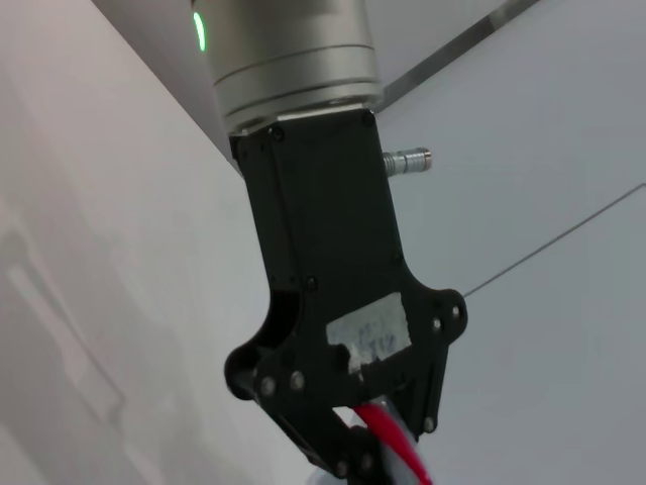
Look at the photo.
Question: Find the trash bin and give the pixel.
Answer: not in this picture

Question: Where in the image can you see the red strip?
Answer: (389, 437)

